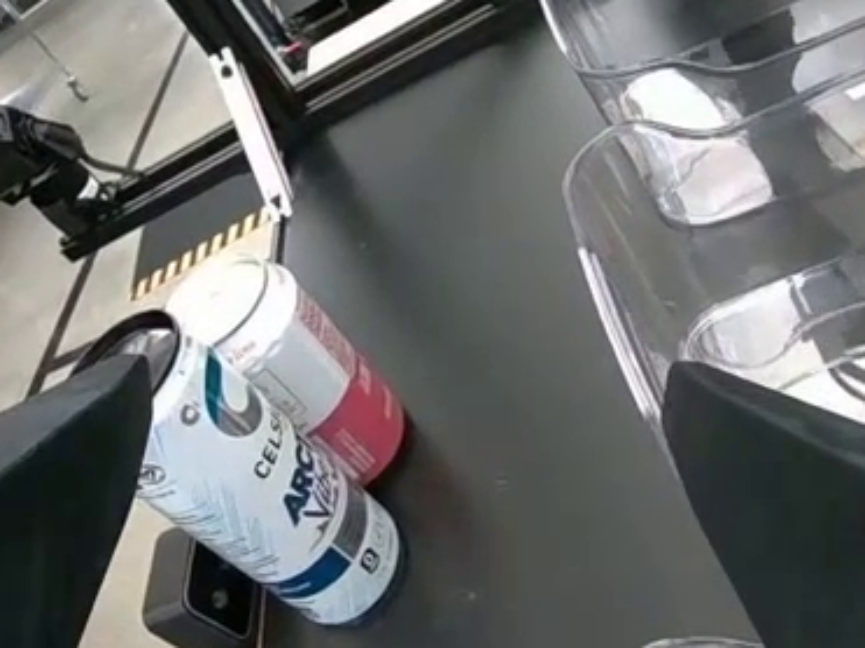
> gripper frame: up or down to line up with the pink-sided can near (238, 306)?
Down
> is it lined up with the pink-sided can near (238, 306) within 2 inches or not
Nope
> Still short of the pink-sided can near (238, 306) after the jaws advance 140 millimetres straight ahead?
Yep
